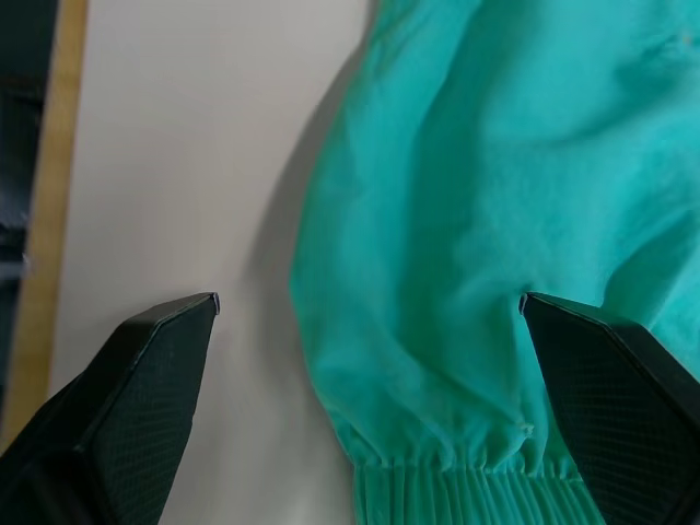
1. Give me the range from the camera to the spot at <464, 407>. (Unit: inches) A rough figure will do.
4 inches
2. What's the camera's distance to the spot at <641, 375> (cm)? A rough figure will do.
6 centimetres
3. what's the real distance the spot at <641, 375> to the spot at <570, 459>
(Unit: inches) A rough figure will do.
2 inches
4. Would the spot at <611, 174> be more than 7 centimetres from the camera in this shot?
Yep
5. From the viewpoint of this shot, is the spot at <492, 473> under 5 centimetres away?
Nope
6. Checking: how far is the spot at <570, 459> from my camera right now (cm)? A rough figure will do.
10 centimetres
